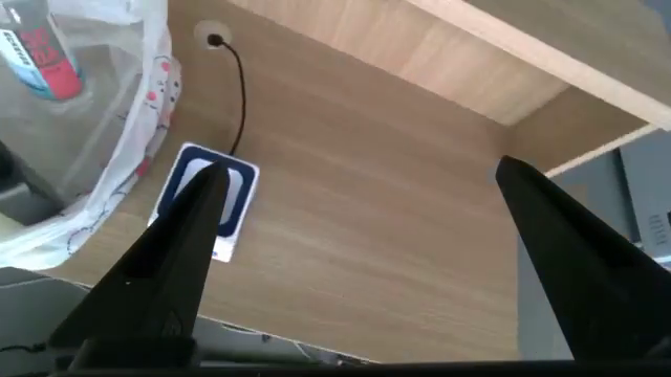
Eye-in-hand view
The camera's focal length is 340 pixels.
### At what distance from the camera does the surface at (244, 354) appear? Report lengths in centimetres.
105.2 centimetres.

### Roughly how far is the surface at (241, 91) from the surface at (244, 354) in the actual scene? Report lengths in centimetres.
88.2 centimetres.

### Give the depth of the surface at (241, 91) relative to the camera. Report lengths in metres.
0.482 metres.

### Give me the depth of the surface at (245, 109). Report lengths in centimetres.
47.6 centimetres.

